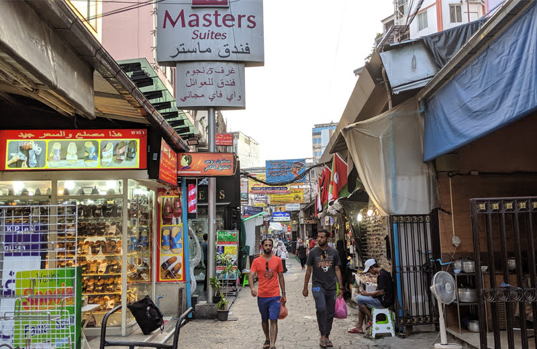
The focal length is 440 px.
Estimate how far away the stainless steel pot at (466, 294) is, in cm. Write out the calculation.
Endpoints: (457, 295), (477, 295)
Real size: about 32.9 cm
Apparent size = 477 - 457 = 20 px
Distance from the camera = focal length * real size / apparent size = 440 * 32.9 / 20 = 723.8 cm
